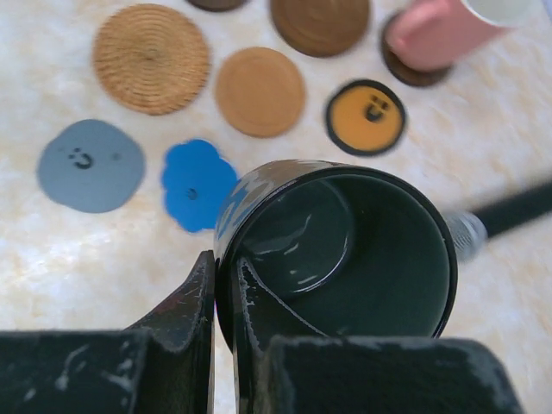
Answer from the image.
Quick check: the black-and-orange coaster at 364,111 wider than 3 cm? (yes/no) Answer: yes
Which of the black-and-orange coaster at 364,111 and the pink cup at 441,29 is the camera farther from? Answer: the black-and-orange coaster
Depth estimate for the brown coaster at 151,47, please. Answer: 34.7 cm
